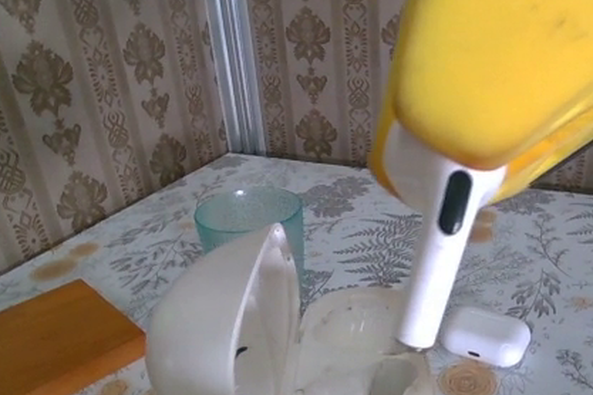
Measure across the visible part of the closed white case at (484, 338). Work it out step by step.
Real size ~ 3.6 cm
Edge pixels: (478, 360), (492, 313)
Size in pixels = sqrt((492 - 478)**2 + (360 - 313)**2) = 49 px
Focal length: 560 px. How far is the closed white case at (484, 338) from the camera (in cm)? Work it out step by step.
Depth = focal length * real size / size in pixels = 560 * 3.6 / 49 = 41.1 cm
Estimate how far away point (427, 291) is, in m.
0.07
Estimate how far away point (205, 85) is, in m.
0.77
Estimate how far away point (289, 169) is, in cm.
74.2
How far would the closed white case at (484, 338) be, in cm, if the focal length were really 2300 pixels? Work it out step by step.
Depth = focal length * real size / size in pixels = 2300 * 3.6 / 49 = 169.0 cm
